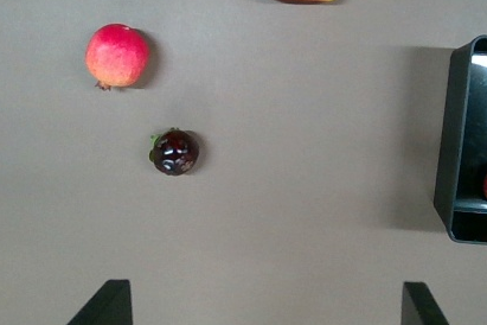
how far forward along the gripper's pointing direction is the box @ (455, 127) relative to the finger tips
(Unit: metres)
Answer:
Approximately 0.397 metres.
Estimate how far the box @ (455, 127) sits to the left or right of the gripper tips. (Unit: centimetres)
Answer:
Around 20.4 centimetres right.
